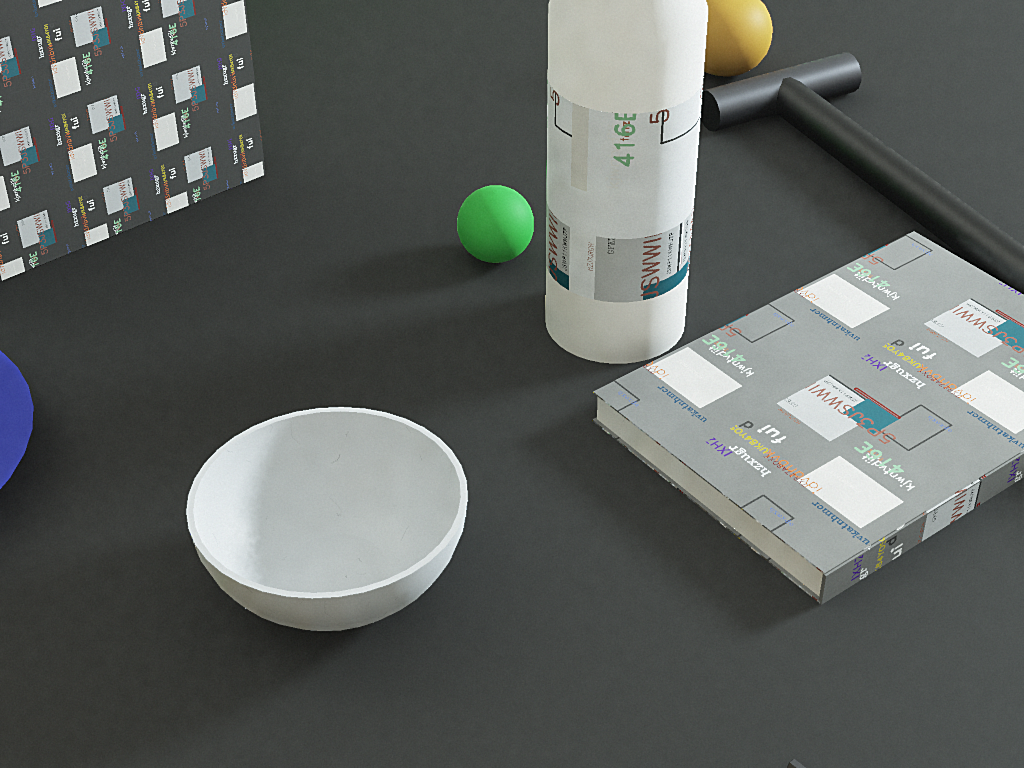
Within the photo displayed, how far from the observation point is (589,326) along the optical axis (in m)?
0.861

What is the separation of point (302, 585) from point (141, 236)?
314 millimetres

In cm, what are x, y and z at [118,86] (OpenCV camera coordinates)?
(-22.0, -16.6, 92.1)

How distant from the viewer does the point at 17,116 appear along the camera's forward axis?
34.99 inches

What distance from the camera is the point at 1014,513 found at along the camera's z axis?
2.563 ft

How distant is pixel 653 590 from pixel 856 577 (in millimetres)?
92

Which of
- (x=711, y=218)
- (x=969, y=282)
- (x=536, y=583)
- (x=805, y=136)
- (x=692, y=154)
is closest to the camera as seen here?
(x=536, y=583)

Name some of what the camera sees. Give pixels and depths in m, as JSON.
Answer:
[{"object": "hammer", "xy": [864, 155], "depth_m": 0.995}, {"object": "book", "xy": [841, 412], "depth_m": 0.810}]

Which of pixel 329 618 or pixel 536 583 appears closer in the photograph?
pixel 329 618

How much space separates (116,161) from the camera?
0.944 meters

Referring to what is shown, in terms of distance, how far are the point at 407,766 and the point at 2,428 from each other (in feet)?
0.931

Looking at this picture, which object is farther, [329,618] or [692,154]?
[692,154]

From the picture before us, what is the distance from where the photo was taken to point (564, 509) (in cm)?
78.5

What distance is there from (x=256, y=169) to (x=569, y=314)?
0.846 feet

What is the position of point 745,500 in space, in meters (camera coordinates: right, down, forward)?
(0.108, 0.054, 0.761)

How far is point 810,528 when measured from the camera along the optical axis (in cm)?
74.6

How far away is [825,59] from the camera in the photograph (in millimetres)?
1079

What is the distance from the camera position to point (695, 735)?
0.679 meters
